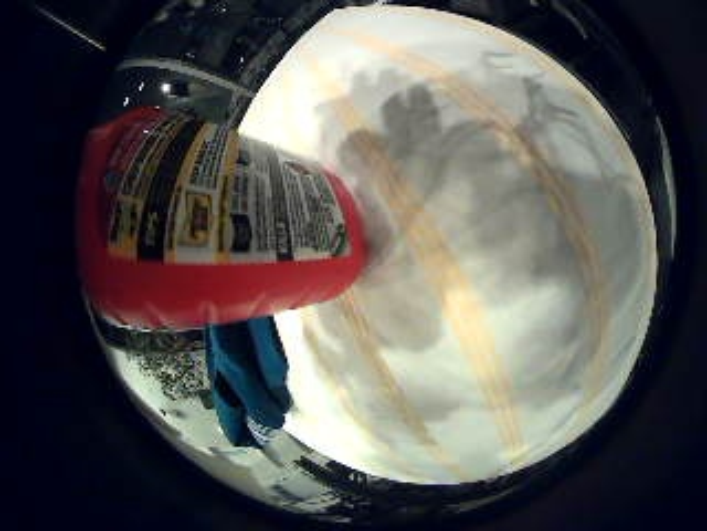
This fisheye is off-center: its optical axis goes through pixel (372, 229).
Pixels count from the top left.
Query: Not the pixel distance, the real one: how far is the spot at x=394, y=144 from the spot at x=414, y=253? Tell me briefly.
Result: Straight line: 6.5 cm.
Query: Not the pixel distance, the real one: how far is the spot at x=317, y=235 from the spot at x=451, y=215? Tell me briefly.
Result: Straight line: 6.2 cm.
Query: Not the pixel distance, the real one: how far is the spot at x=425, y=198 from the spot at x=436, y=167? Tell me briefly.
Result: Straight line: 1.7 cm.
